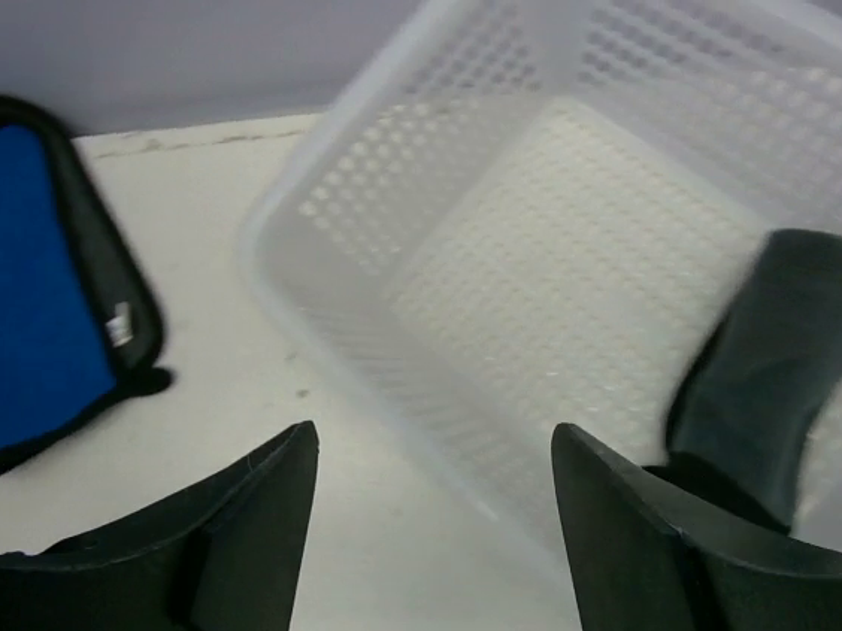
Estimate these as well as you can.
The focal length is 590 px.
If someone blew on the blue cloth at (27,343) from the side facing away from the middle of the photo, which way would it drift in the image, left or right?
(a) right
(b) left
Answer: (a) right
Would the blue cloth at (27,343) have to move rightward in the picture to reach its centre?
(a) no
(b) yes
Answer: (b) yes
